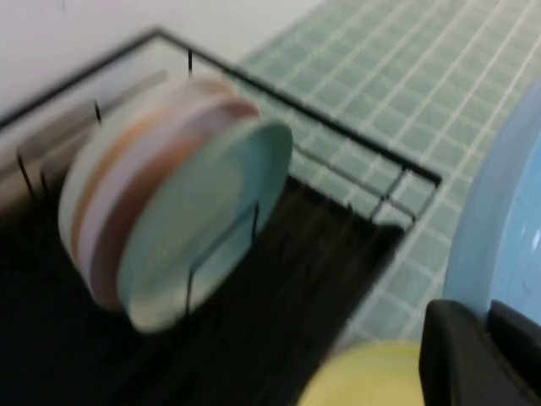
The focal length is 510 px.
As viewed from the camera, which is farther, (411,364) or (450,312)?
(411,364)

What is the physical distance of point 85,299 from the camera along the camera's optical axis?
0.40 meters

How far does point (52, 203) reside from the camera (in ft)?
1.48

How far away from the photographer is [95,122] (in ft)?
1.67

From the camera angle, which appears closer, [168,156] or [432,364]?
[432,364]

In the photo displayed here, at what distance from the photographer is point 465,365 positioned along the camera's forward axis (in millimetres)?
84

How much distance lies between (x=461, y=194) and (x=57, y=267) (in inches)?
15.06

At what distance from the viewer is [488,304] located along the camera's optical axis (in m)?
0.10

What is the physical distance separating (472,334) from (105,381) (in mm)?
326

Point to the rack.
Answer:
[279,312]

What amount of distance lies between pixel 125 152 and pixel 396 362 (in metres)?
0.26

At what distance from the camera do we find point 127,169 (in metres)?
0.29

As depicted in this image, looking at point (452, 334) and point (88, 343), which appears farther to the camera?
point (88, 343)

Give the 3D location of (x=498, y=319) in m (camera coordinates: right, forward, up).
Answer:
(0.046, 0.102, -0.022)

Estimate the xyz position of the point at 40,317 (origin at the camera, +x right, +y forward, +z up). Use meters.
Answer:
(-0.168, 0.388, -0.081)

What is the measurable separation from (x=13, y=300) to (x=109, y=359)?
0.09m

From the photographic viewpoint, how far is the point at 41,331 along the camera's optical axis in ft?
1.25

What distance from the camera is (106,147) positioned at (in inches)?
11.65
